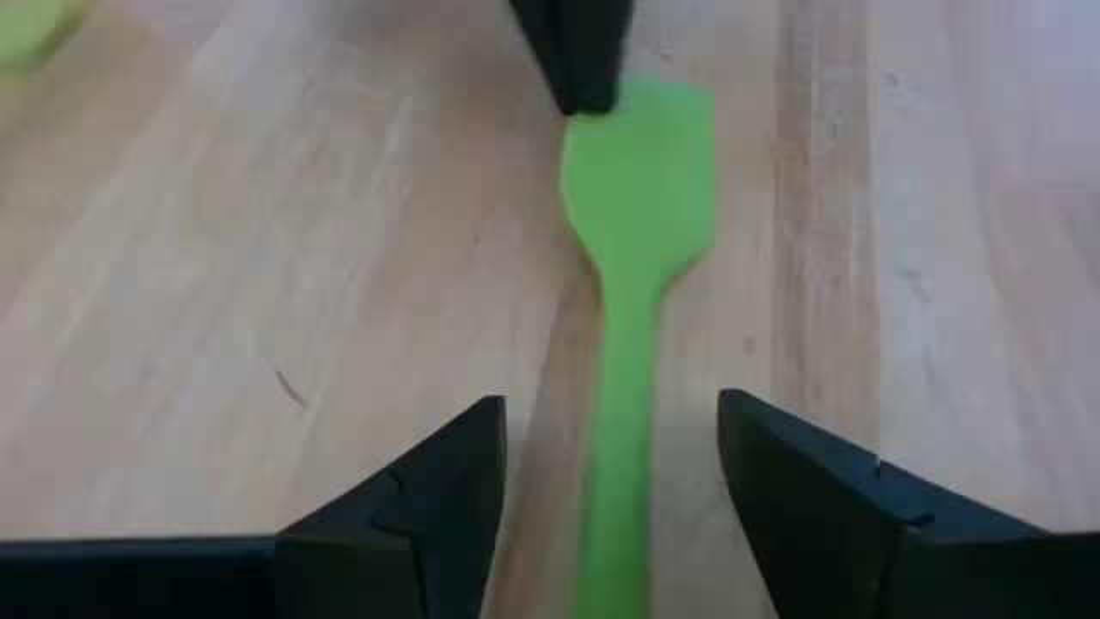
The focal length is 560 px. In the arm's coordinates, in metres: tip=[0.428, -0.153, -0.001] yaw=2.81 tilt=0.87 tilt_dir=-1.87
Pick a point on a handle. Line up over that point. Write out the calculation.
Handle: pixel (617, 449)
Where the gripper would land: (605, 417)
Offset right in the picture: about 0.002 m
Offset up in the picture: about -0.007 m
Picture right, in the arm's axes = (cos(yaw), sin(yaw)) = (cos(2.81), sin(2.81)) = (-0.946, 0.326)
Picture up, in the arm's axes = (-sin(yaw), cos(yaw)) = (-0.326, -0.946)
Move = offset right * picture right + offset up * picture up = 0.002 * (-0.946, 0.326) + (-0.007) * (-0.326, -0.946) = (0.000, 0.007) m
Goal = tip + move = (0.428, -0.153) + (0.000, 0.007) = (0.428, -0.146) m
Length of the move = sqrt(0.000^2 + 0.007^2) = 0.007 m
Lined up already (within 0.02 m)? 0.007 < 0.02, so yes
